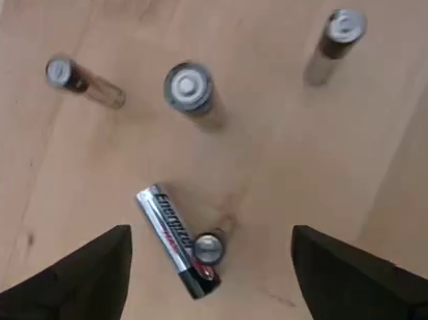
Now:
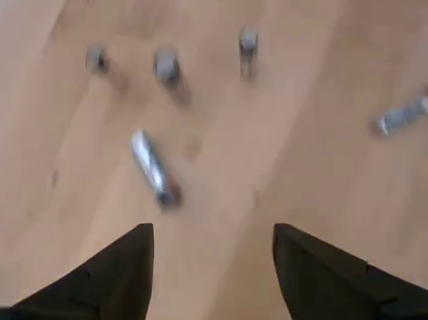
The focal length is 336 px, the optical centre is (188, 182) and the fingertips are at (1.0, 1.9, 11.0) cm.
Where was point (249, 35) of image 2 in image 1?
[350, 22]
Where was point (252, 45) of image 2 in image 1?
[352, 38]
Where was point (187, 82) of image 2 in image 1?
[222, 102]
